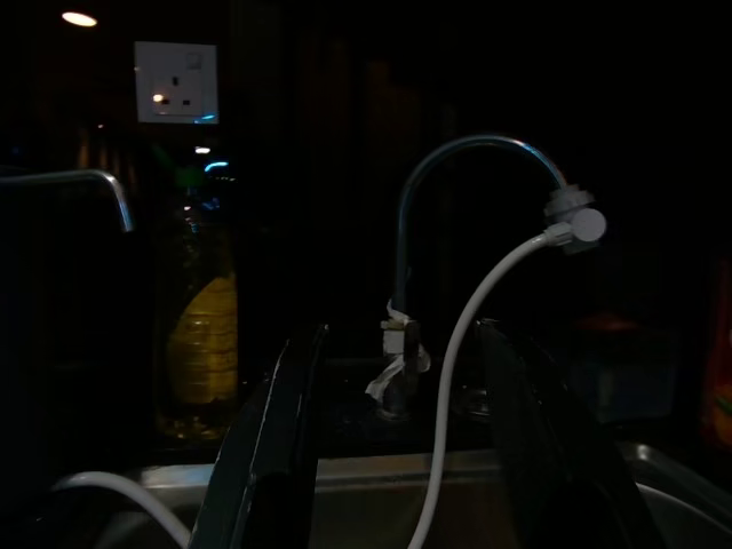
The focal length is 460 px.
At what distance from the camera does the point at (543, 164) appear, in centimetres?
Seen from the camera, the point at (543, 164) lies at a depth of 40.1 centimeters.
The point at (52, 119) closer than 20 centimeters to the lens? Write 1 for yes and 0 for no.
0
Locate a curved tap and estimate the distance from the camera (centimetres).
(446, 150), 43.2 centimeters
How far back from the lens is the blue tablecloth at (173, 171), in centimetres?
I can't tell, because I don't see any blue tablecloth.
